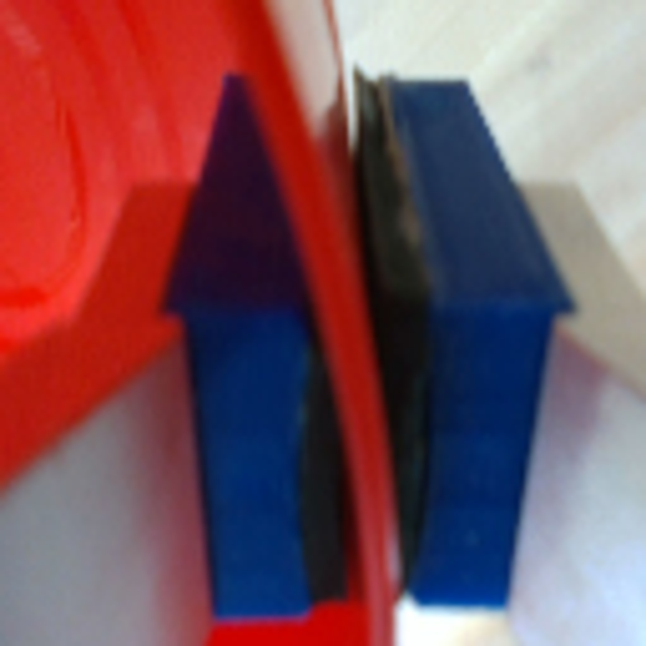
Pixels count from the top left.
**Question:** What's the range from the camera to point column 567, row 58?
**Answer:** 19.0cm

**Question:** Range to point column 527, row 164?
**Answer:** 20.4cm

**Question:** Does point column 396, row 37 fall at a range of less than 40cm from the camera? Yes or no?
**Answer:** yes

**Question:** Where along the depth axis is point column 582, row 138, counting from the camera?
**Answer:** 20.2cm

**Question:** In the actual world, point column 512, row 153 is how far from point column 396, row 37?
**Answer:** 4.9cm

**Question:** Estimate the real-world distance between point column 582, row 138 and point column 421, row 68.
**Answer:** 5.8cm

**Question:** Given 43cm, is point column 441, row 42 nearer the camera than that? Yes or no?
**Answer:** yes

